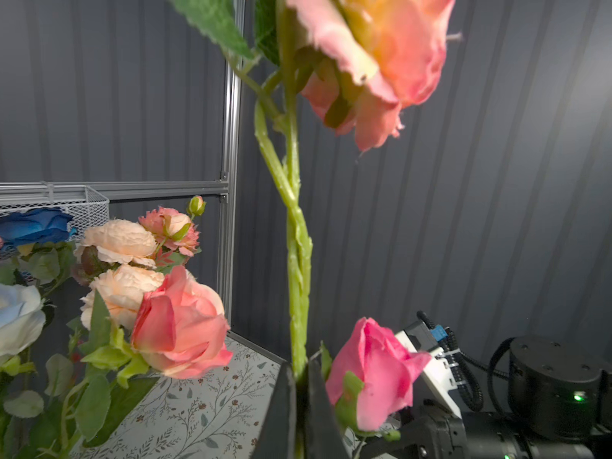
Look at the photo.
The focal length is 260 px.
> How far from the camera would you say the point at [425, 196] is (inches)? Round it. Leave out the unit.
22
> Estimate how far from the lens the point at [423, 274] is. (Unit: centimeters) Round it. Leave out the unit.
60
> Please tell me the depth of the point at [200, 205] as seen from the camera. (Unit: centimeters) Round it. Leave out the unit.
43
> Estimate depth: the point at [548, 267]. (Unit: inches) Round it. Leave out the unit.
20
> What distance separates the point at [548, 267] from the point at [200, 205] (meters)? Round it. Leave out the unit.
0.65
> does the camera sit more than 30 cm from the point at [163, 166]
Yes
